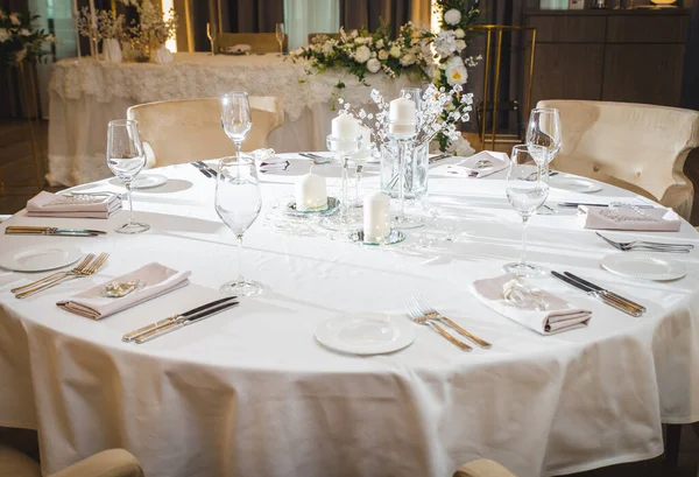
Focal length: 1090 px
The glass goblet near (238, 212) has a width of 0.2 feet.
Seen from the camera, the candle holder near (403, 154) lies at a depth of 7.1 feet.
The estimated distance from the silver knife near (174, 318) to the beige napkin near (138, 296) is 0.3 feet.
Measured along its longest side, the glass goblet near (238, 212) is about 0.7 feet.
